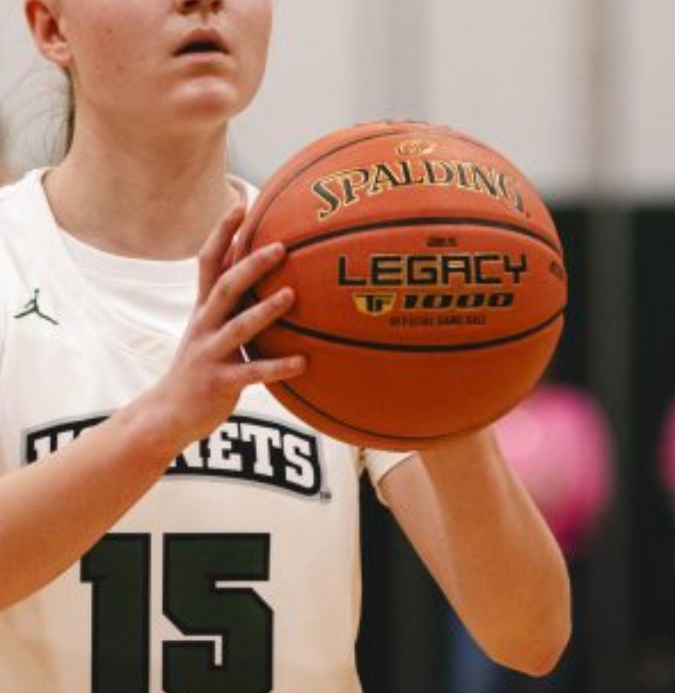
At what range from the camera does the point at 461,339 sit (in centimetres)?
449

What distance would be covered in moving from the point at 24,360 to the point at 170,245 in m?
0.34

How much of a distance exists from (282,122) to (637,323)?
170 centimetres

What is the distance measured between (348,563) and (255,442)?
0.17 meters

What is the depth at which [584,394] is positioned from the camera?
1976 cm

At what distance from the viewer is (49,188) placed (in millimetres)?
5396

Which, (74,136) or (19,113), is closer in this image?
(74,136)

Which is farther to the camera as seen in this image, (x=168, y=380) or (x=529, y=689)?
(x=529, y=689)

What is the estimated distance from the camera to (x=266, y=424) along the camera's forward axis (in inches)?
200

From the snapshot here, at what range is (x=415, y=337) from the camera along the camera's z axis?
4463mm

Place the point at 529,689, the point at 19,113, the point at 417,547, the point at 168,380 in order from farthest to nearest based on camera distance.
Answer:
1. the point at 529,689
2. the point at 19,113
3. the point at 417,547
4. the point at 168,380

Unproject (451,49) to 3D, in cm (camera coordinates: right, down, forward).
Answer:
(47, -123, 1998)

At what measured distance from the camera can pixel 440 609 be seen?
19304 millimetres

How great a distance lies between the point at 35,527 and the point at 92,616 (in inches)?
21.1

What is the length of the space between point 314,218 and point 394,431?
0.79 ft

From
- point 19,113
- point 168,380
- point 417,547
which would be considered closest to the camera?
point 168,380

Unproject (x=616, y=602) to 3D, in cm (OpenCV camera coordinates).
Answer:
(113, 104, 1963)

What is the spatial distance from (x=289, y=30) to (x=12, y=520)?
51.0 feet

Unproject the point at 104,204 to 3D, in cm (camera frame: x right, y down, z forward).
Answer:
(-25, -15, 526)

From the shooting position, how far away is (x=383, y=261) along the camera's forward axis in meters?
4.44

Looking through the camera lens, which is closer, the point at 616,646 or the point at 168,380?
the point at 168,380

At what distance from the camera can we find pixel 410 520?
202 inches

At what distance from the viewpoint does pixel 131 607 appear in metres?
4.90
